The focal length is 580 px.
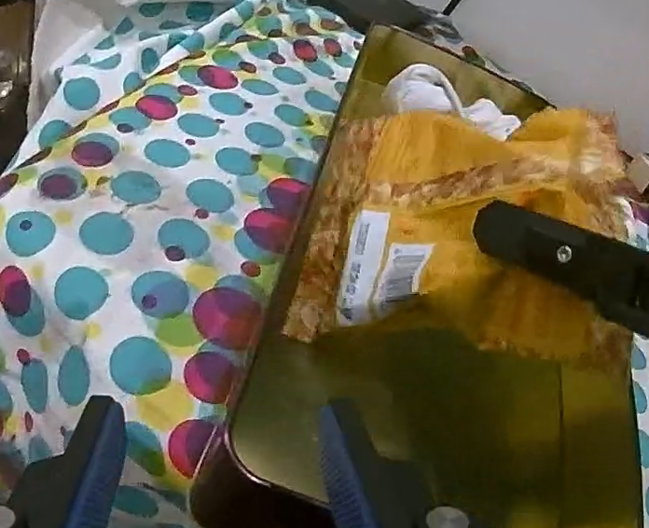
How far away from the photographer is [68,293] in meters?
0.214

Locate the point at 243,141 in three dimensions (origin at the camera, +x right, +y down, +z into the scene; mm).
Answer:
(-45, -70, 317)

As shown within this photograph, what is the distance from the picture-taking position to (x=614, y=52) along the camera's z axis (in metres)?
0.495

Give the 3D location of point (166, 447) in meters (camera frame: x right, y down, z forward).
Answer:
(-0.055, 0.066, 0.192)

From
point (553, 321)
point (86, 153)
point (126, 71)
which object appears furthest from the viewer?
point (126, 71)

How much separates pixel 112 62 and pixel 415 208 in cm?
25.3

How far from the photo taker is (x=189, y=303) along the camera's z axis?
23.0cm

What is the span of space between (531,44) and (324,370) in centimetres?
48.7

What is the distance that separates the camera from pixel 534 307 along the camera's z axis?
173mm

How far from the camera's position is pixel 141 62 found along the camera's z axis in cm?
35.9

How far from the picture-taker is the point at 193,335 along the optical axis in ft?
0.724

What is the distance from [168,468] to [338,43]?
36.1cm

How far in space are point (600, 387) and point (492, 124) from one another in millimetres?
202

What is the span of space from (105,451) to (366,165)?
0.505 ft

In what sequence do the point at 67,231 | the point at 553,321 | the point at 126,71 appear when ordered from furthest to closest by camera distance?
the point at 126,71
the point at 67,231
the point at 553,321

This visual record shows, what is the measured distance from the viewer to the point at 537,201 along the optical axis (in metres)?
0.183

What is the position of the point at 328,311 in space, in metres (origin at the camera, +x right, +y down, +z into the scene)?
(0.001, 0.015, 0.185)

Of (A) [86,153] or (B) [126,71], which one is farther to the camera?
(B) [126,71]

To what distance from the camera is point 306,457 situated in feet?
0.483

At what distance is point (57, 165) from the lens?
25.6 centimetres

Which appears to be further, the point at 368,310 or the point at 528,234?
the point at 368,310

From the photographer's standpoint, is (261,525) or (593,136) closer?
(261,525)

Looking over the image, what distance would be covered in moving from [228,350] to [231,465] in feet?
0.283
